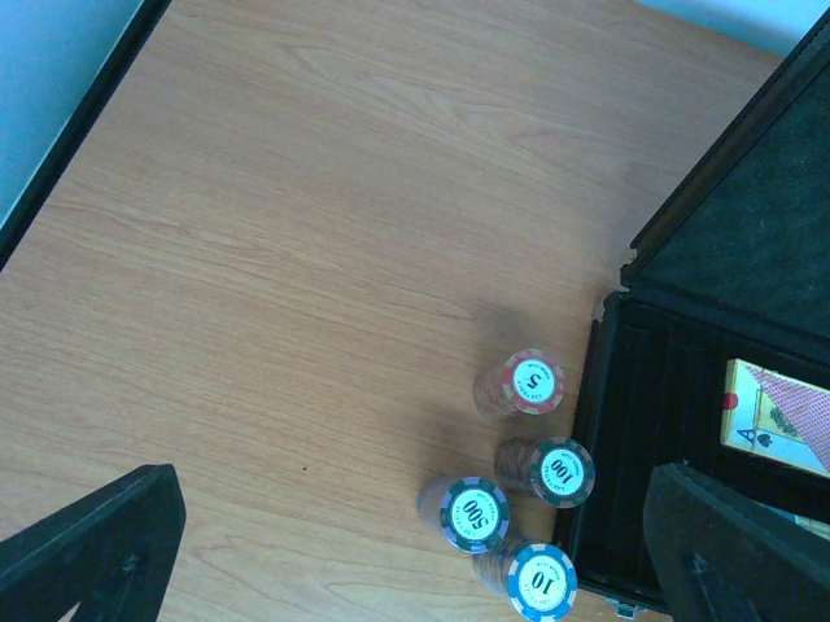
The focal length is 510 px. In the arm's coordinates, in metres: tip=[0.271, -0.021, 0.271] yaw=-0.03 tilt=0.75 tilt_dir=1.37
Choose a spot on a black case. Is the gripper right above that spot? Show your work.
Black case: at (728, 279)
Spot straight below the gripper: (351, 480)
Gap right in the picture ~ 0.254 m
Gap up in the picture ~ 0.134 m
Picture right, in the arm's axes = (cos(yaw), sin(yaw)) = (cos(-0.03), sin(-0.03)) = (1.000, -0.030)
Picture up, in the arm's axes = (-sin(yaw), cos(yaw)) = (0.030, 1.000)
Move = gap right * picture right + gap up * picture up = 0.254 * (1.000, -0.030) + 0.134 * (0.030, 1.000) = (0.258, 0.126) m
New position = tip + move = (0.271, -0.021) + (0.258, 0.126) = (0.529, 0.105) m
Distance to move = sqrt(0.258**2 + 0.126**2) = 0.287 m
Lined up (within 0.02 m)? 0.287 >= 0.02, so no
